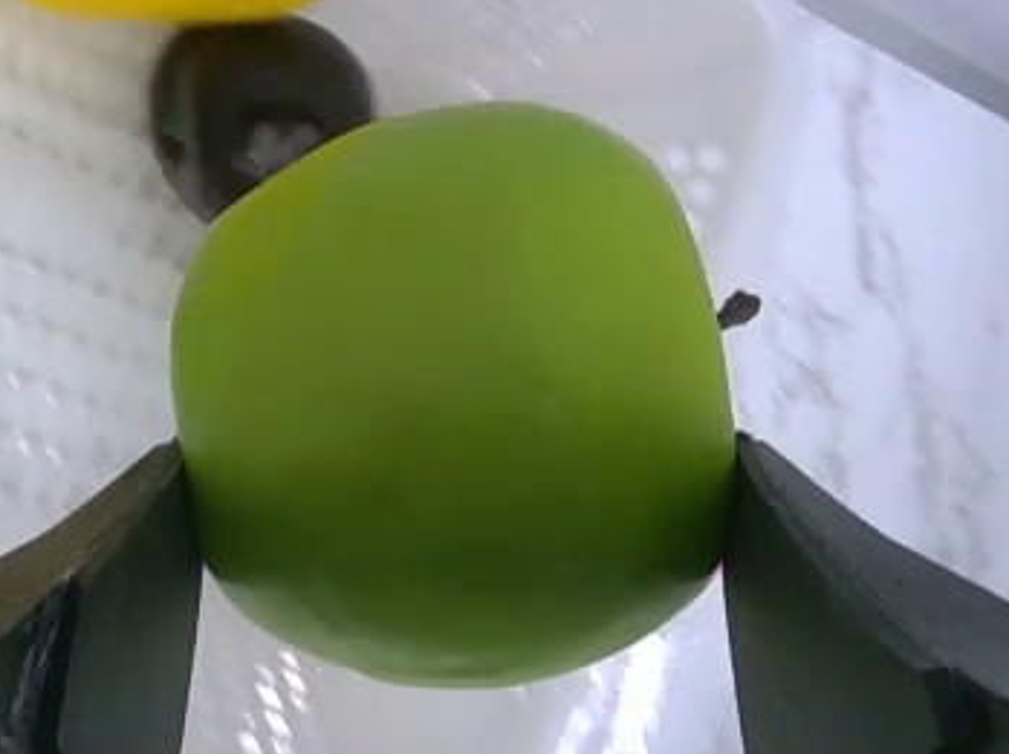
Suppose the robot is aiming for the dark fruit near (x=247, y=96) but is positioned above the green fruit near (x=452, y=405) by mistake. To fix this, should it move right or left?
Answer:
left
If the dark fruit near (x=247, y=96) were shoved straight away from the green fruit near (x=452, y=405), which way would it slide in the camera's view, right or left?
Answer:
left
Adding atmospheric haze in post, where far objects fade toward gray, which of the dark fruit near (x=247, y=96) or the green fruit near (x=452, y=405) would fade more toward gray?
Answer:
the dark fruit
